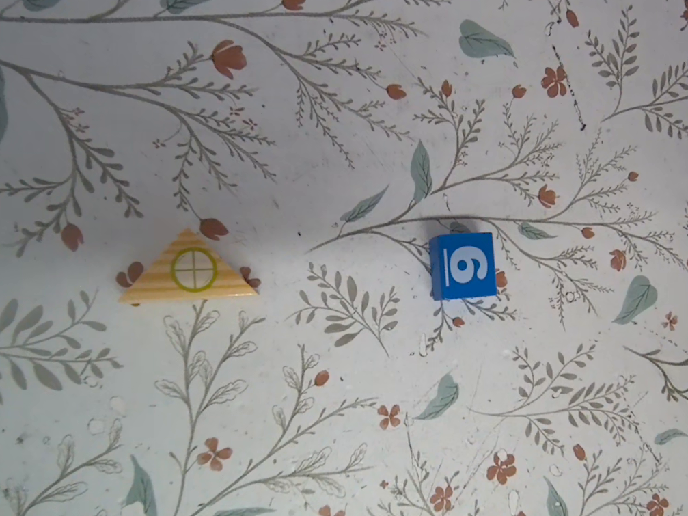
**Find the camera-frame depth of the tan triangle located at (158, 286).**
Looks like 195 millimeters.

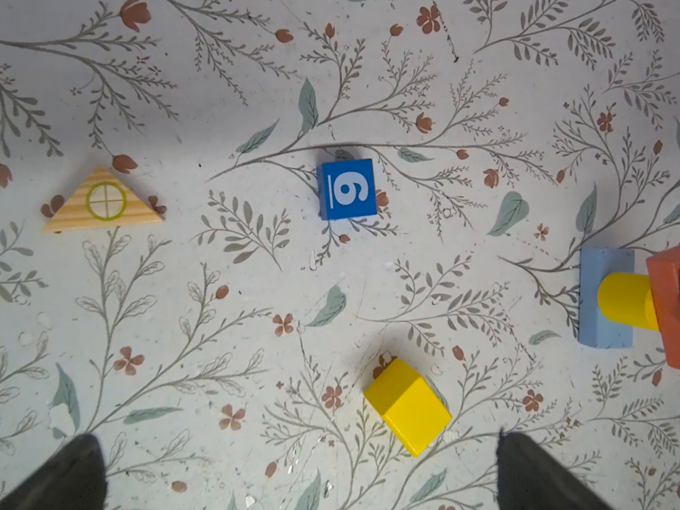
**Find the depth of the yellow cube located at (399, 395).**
Looks like 222 millimeters.

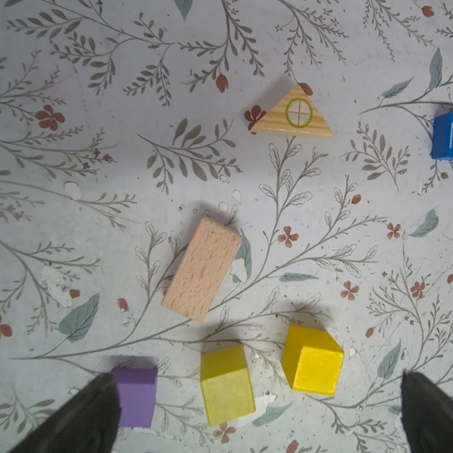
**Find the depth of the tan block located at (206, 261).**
Looks like 195 millimeters.

